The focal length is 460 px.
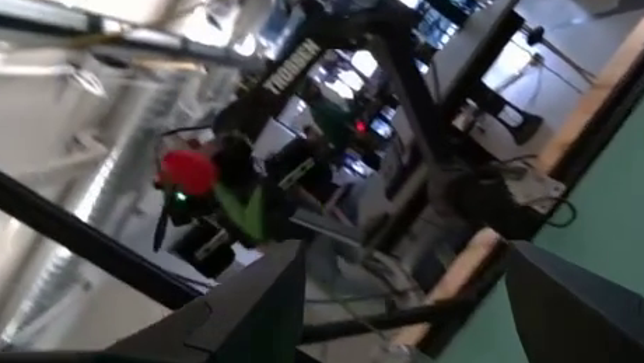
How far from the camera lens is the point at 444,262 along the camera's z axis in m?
1.460

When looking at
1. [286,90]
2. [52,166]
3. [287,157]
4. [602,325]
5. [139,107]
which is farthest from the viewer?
[139,107]

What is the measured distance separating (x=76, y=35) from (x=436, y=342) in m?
2.240

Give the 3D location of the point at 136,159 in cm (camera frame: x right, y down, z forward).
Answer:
(-197.5, -24.0, 509.7)

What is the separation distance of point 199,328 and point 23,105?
163.63 inches

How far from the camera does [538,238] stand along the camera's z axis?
0.608 meters

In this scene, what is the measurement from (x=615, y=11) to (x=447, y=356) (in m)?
3.072

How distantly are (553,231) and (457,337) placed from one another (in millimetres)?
208

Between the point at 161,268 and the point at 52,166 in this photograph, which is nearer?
the point at 161,268

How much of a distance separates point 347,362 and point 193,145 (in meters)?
0.422

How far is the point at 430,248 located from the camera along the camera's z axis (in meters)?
1.464

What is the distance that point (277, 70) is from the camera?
58.2 centimetres

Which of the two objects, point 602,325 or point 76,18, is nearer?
point 602,325

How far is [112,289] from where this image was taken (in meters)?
5.089

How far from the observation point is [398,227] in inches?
45.74

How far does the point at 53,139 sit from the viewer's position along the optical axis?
4.119 metres

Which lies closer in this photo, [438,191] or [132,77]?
[438,191]

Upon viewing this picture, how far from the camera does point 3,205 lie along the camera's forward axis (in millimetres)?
645

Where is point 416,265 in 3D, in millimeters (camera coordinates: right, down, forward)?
(312, 276, 1475)

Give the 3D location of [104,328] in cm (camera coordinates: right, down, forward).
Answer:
(-227.8, 155.1, 502.0)

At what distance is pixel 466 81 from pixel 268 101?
67.2 cm

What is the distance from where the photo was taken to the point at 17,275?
4.707 meters

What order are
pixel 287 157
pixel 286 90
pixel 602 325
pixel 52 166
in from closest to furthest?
pixel 602 325, pixel 287 157, pixel 286 90, pixel 52 166
